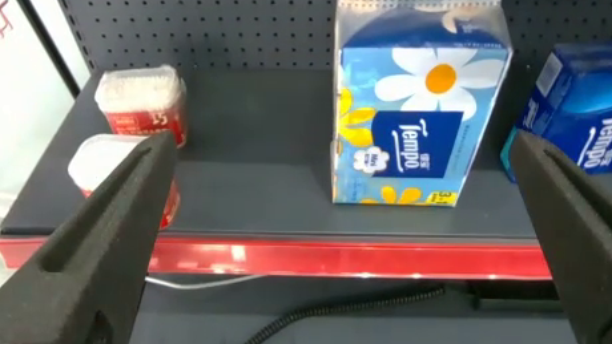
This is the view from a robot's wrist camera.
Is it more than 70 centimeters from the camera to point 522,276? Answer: No.
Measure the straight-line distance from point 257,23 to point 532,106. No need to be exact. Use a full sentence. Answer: The real-world distance between point 257,23 and point 532,106 is approximately 36 centimeters.
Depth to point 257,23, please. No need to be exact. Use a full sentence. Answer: Looking through the camera, point 257,23 is about 60 centimeters away.
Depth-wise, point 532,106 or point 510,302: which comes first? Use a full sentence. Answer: Point 532,106 and point 510,302 differ in depth, and the closer of them is point 532,106.
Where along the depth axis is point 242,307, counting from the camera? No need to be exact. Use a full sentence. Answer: Relative to the camera, point 242,307 sits at a depth of 82 centimeters.
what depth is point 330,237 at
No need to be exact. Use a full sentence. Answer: From the viewpoint of this photo, point 330,237 is 46 centimeters away.
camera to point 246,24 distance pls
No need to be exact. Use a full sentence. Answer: The image puts point 246,24 at a depth of 60 centimeters.
